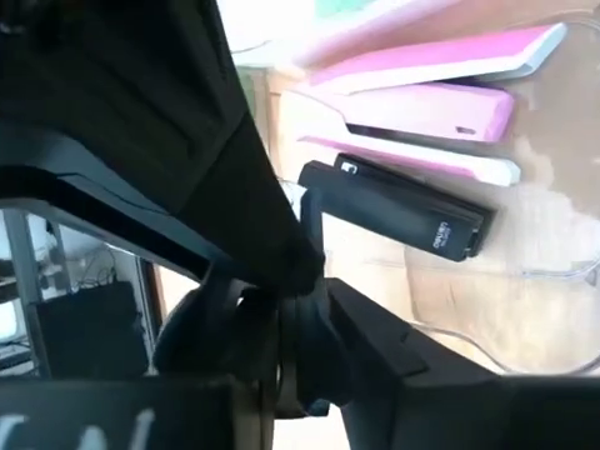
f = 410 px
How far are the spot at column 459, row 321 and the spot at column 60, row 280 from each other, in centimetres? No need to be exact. 324
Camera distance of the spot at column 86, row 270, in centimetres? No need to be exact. 300
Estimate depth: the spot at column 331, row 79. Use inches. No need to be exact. 11
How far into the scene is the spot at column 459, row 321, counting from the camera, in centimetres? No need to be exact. 28
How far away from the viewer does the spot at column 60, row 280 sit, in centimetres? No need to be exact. 288
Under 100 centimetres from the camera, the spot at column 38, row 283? no
